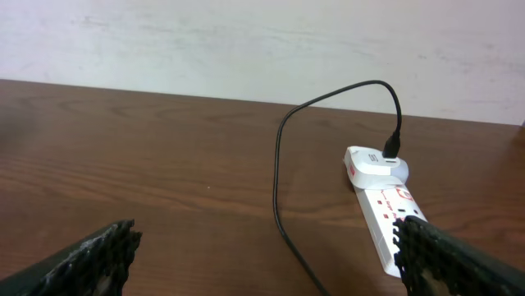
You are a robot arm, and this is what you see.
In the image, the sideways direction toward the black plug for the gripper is right.
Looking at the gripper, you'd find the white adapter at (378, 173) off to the right in this shot.
